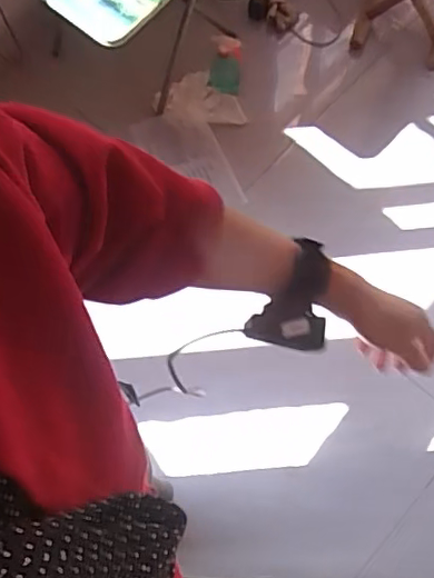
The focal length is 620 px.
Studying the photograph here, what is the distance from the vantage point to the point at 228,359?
4.808ft

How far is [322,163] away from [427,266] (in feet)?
1.298

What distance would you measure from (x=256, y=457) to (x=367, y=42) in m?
1.179

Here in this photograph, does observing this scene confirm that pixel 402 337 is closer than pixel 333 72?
Yes

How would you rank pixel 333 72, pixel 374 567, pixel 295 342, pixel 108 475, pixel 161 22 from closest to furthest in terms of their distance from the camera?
1. pixel 108 475
2. pixel 295 342
3. pixel 374 567
4. pixel 161 22
5. pixel 333 72

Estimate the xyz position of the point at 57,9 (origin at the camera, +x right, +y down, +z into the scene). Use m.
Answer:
(-0.316, -0.555, 1.286)

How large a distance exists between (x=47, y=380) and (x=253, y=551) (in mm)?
1168

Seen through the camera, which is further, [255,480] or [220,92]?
[220,92]

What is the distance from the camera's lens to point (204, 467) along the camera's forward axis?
54.15 inches

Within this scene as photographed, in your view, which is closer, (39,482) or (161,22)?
(39,482)

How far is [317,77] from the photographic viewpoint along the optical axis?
1.805 metres

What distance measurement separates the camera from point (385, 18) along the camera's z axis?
2073mm

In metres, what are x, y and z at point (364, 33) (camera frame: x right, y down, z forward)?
(0.416, -0.715, 1.762)

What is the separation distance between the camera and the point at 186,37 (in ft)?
5.373

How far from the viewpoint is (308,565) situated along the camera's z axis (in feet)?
4.154

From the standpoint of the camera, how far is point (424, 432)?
1.360 m

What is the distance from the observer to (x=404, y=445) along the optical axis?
135.5 cm

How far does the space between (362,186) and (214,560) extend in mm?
993

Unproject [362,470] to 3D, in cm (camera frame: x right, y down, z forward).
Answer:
(32.4, 40.7, 134.6)

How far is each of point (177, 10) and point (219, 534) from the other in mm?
1250

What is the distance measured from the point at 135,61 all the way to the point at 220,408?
0.924 metres

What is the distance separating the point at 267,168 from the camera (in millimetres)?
1699

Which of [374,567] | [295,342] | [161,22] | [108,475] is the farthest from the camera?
[161,22]
